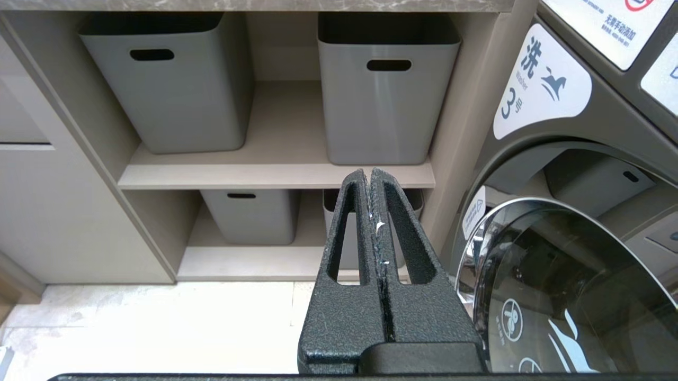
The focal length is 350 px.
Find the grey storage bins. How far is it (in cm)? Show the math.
Position in the image: (389, 90)
Edges: (322, 88), (446, 88)
Size in pixels = 446 - 322 = 124 px
True size ≈ 23.7 cm
Distance from the camera = focal length * true size / size in pixels = 350 * 23.7 / 124 = 66.9 cm
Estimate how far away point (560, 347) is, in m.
0.37
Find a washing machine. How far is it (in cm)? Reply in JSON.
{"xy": [571, 264], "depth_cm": 36.1}
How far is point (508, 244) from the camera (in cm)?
47.8
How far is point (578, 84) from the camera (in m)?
0.32
